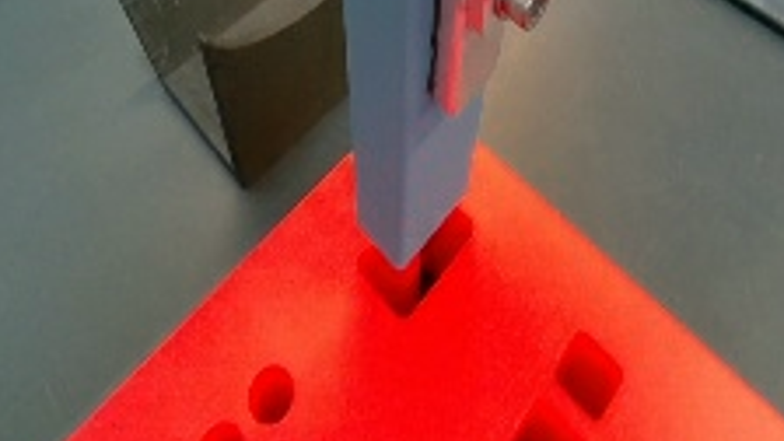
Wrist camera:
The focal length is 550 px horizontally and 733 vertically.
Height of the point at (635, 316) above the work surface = 4.9 centimetres.
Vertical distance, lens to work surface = 22.5 centimetres.
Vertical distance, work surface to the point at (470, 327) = 5.0 centimetres.
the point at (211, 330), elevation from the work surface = 4.9 centimetres.
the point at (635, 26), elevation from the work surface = 0.0 centimetres.
